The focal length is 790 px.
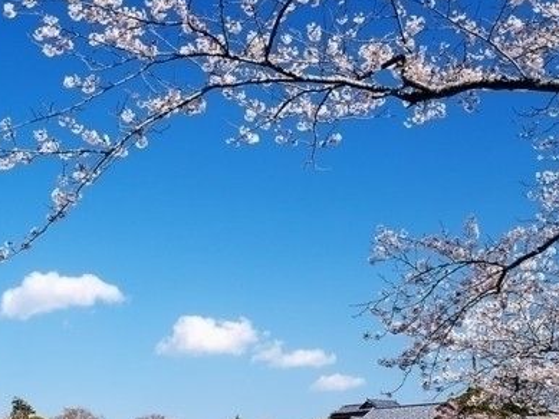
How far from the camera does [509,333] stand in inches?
311

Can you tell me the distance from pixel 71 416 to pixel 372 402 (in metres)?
34.0

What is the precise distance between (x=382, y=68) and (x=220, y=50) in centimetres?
80

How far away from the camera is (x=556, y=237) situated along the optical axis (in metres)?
5.16

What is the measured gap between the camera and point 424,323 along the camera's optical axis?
5.75 meters

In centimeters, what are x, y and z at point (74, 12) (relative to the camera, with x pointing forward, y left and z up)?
(384, 102, 98)

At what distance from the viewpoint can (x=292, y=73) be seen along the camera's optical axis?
3.73m

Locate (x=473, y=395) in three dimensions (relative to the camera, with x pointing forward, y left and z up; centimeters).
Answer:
(988, -240, -231)

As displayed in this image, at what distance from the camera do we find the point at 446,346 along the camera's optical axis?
6036mm

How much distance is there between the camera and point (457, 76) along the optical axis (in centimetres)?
422

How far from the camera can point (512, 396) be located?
9604 mm

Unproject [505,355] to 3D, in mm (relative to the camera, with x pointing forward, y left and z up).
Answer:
(7909, -2227, -1446)

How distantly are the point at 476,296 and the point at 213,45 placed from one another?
2.90 m

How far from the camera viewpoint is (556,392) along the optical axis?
9980 mm

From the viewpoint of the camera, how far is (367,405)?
60062 mm

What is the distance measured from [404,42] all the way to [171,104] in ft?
3.88

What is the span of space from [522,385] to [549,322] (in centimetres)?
224
